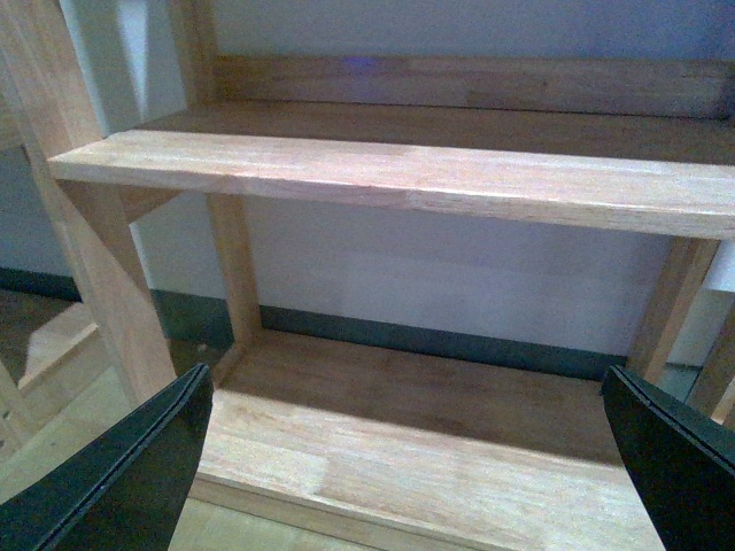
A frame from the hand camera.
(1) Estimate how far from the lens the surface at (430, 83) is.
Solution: Roughly 55.8 centimetres.
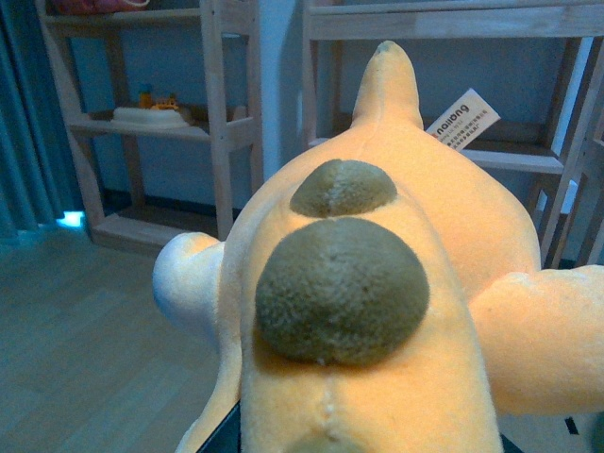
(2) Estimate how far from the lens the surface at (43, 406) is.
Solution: Roughly 83.3 centimetres.
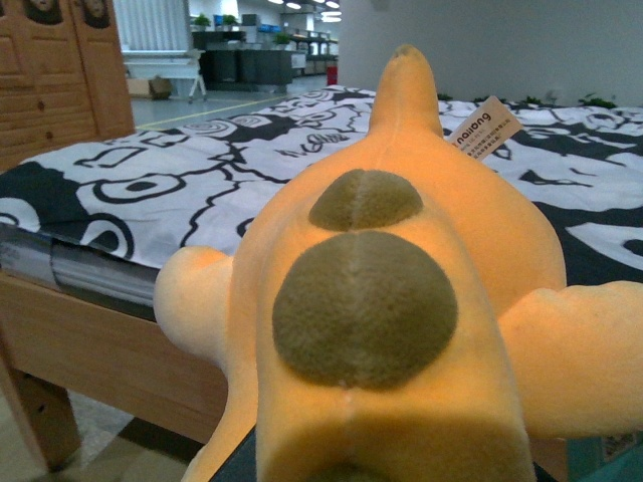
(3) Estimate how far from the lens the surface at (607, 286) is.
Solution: Roughly 10.9 centimetres.
